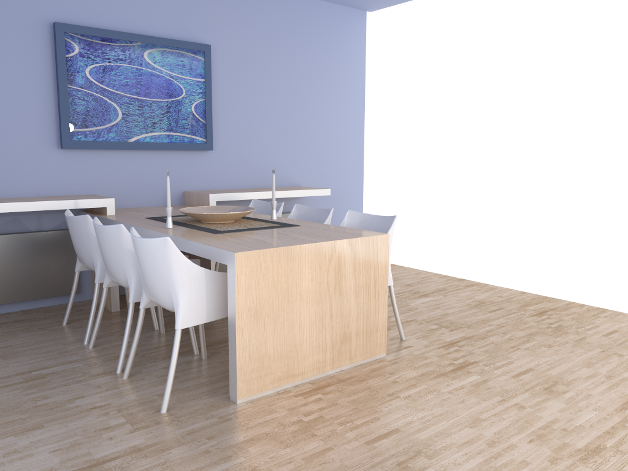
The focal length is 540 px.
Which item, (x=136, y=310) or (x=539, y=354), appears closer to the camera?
(x=539, y=354)

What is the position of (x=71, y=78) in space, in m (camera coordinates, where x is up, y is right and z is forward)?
(1.16, -1.79, 4.02)

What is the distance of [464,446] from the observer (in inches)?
85.7

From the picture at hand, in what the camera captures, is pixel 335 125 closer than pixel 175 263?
No

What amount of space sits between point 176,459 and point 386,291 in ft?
4.89

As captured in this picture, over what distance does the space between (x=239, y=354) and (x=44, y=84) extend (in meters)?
2.74

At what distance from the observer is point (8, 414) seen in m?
2.42

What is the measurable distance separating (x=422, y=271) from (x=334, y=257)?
2882 millimetres

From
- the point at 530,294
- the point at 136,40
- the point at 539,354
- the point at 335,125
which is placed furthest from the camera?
the point at 335,125

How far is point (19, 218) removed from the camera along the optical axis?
3.98 metres

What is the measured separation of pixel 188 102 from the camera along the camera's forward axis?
15.2ft

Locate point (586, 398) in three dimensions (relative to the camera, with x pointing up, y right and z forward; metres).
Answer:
(-0.78, 1.31, 2.62)

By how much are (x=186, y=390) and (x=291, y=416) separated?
1.94ft

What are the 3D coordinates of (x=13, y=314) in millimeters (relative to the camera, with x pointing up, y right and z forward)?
(-575, -2172, 3935)

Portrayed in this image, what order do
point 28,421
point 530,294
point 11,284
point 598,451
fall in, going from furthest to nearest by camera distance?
point 530,294 → point 11,284 → point 28,421 → point 598,451

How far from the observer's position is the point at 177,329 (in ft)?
8.12

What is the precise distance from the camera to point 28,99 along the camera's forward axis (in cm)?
392

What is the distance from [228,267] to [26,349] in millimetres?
1604

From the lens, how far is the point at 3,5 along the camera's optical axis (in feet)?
12.3

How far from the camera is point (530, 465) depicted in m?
2.05

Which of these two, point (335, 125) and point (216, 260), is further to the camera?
point (335, 125)

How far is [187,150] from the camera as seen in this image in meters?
4.74

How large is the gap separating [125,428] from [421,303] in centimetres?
261
